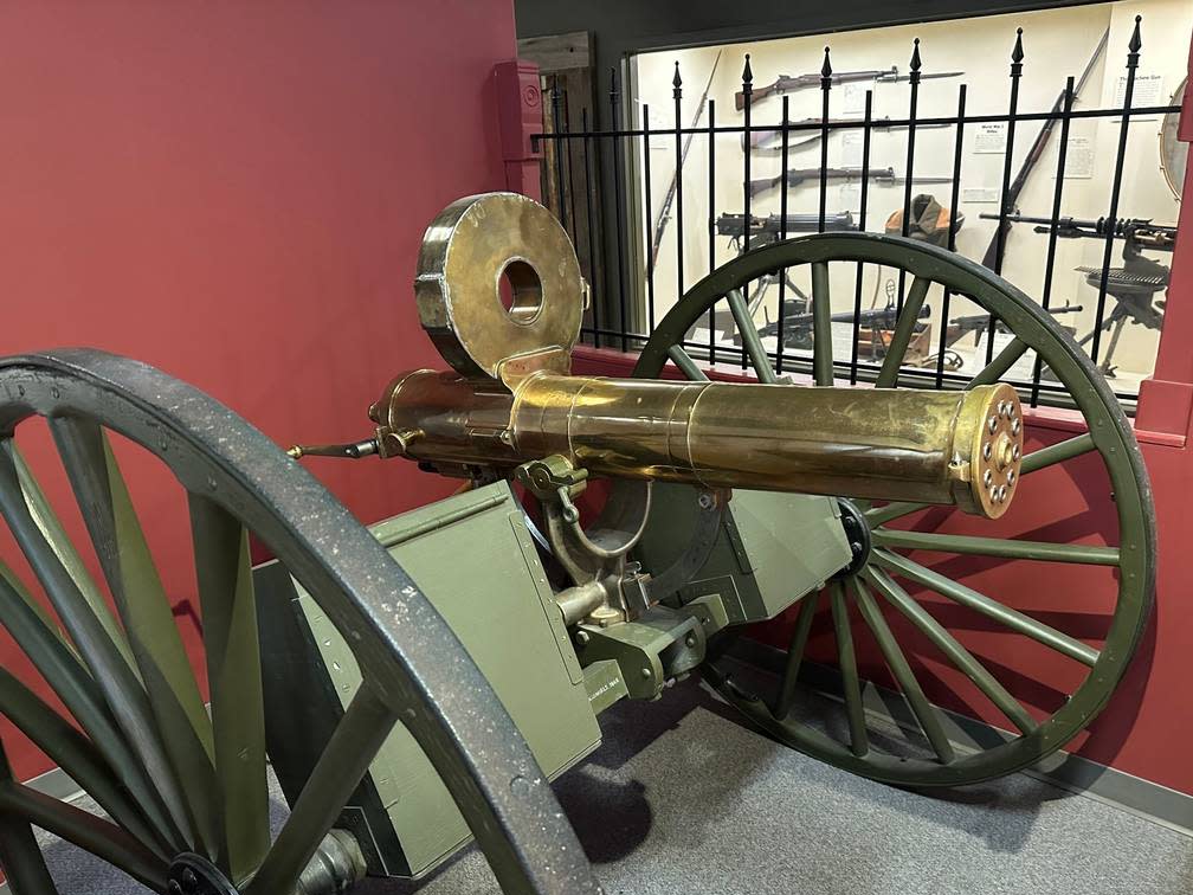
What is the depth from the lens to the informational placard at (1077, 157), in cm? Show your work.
Edges: (1082, 136), (1078, 179)
True size across the line of sight ≈ 14.6 cm
Size in the image = sqrt((1082 - 1078)^2 + (179 - 136)^2) = 43 px
Focal length ≈ 970 px
Depth = focal length * true size / size in the image = 970 * 14.6 / 43 = 329.3 cm
